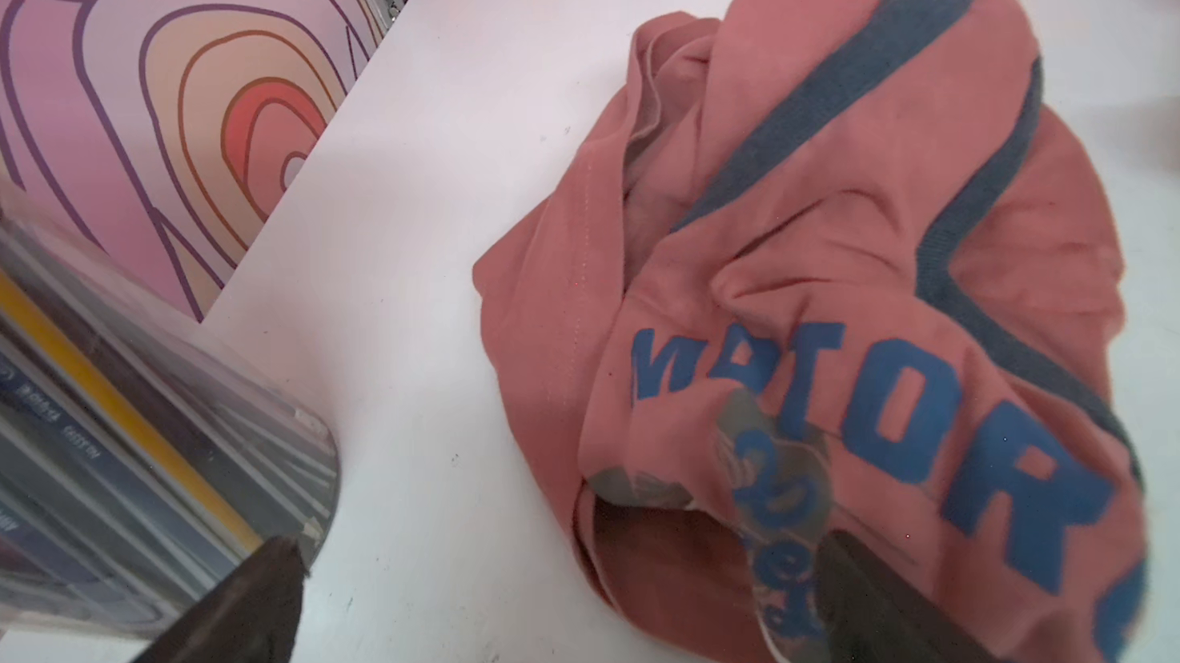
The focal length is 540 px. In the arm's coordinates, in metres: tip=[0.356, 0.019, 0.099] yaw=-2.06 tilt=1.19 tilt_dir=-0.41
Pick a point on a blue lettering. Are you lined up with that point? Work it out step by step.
Blue lettering: pixel (907, 455)
Going straight down, the gripper lands at: (608, 656)
Error right in the image ≈ 0.068 m
Error up in the image ≈ 0.018 m
Image right, in the arm's axes = (cos(yaw), sin(yaw)) = (cos(-2.06), sin(-2.06)) = (-0.470, -0.883)
Image up, in the arm's axes = (-sin(yaw), cos(yaw)) = (0.883, -0.470)
Move = error right · image right + error up · image up = 0.068 · (-0.470, -0.883) + 0.018 · (0.883, -0.470) = (-0.016, -0.069) m
Goal = tip + move = (0.356, 0.019) + (-0.016, -0.069) = (0.340, -0.050) m
Distance to move = √((-0.016)² + (-0.069)²) = 0.071 m
Lined up (within 0.02 m)? 0.071 ≥ 0.02, so no
